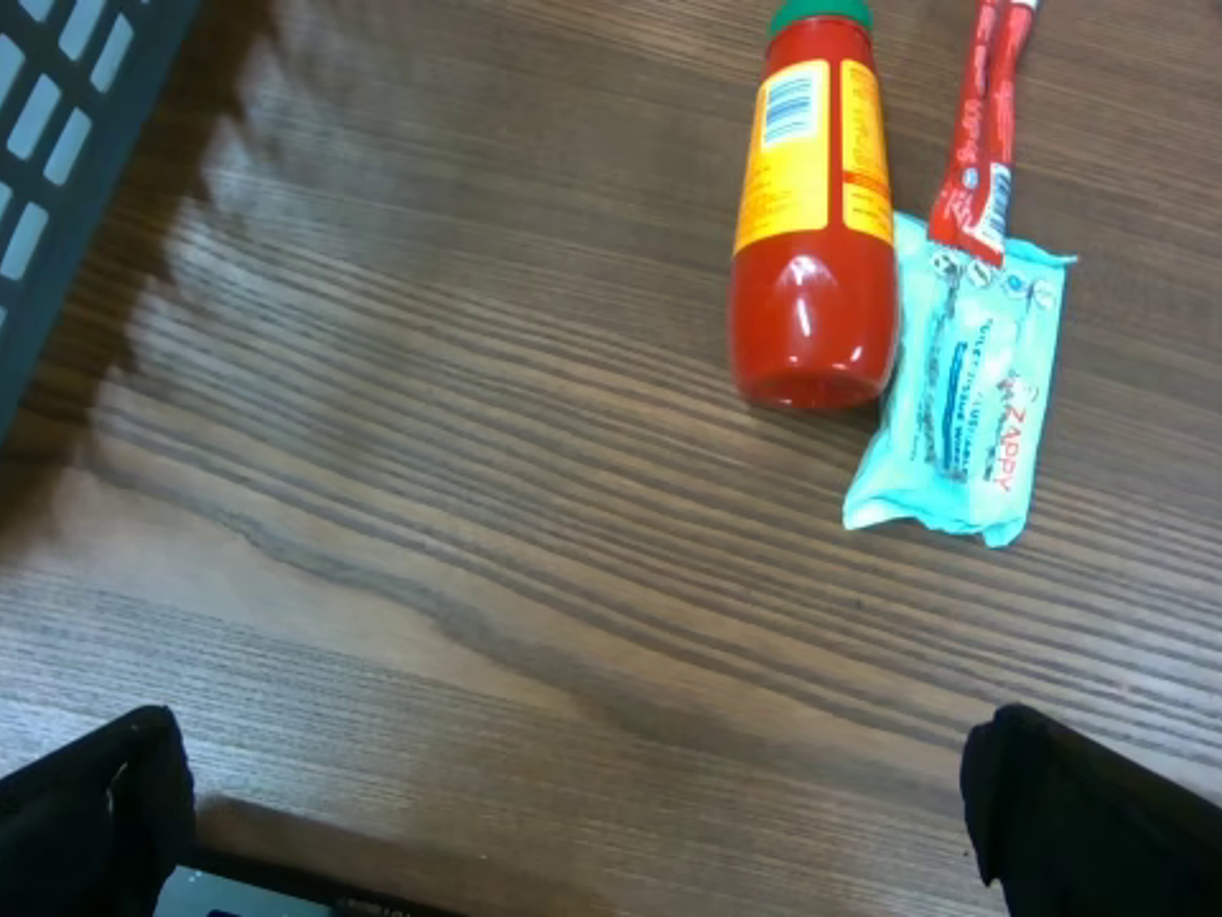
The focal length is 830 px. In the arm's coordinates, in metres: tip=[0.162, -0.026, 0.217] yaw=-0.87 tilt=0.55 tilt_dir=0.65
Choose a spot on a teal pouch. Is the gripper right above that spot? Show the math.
Teal pouch: pixel (948, 469)
Going straight down, the gripper lands at: (564, 601)
Offset right in the image ≈ 0.142 m
Offset up in the image ≈ 0.053 m
Image right, in the arm's axes = (cos(yaw), sin(yaw)) = (cos(-0.87), sin(-0.87)) = (0.645, -0.764)
Image up, in the arm's axes = (-sin(yaw), cos(yaw)) = (0.764, 0.645)
Move = offset right × image right + offset up × image up = 0.142 × (0.645, -0.764) + 0.053 × (0.764, 0.645) = (0.132, -0.074) m
New position = tip + move = (0.162, -0.026) + (0.132, -0.074) = (0.294, -0.100) m
Length of the move = √(0.132² + (-0.074)²) = 0.151 m
Lined up (within 0.02 m)? 0.151 ≥ 0.02, so no
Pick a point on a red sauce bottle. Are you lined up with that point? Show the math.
Red sauce bottle: pixel (818, 276)
Going straight down, the gripper lands at: (564, 601)
Offset right in the image ≈ 0.085 m
Offset up in the image ≈ 0.116 m
Image right, in the arm's axes = (cos(yaw), sin(yaw)) = (cos(-0.87), sin(-0.87)) = (0.645, -0.764)
Image up, in the arm's axes = (-sin(yaw), cos(yaw)) = (0.764, 0.645)
Move = offset right × image right + offset up × image up = 0.085 × (0.645, -0.764) + 0.116 × (0.764, 0.645) = (0.143, 0.010) m
New position = tip + move = (0.162, -0.026) + (0.143, 0.010) = (0.305, -0.016) m
Length of the move = √(0.143² + 0.010²) = 0.143 m
Lined up (within 0.02 m)? 0.143 ≥ 0.02, so no
